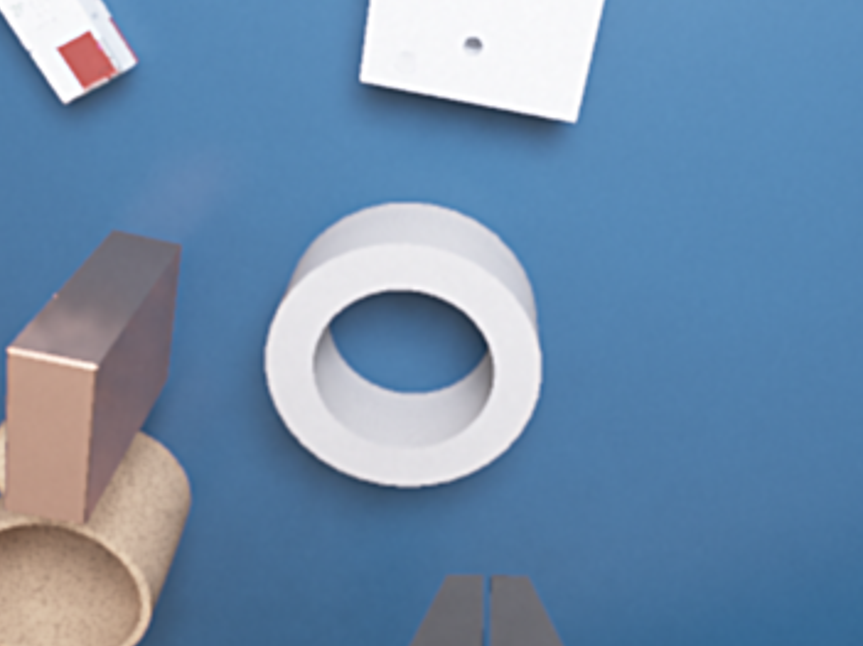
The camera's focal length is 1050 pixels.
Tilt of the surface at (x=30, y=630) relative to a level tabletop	89 deg
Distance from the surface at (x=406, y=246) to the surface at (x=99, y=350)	119 mm
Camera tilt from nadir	26 deg
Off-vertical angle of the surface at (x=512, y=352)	90 deg
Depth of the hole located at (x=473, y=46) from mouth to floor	13 mm
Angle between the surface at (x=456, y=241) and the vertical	1 deg
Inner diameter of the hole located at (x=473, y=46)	8 mm
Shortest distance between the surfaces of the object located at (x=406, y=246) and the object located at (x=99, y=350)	48 mm
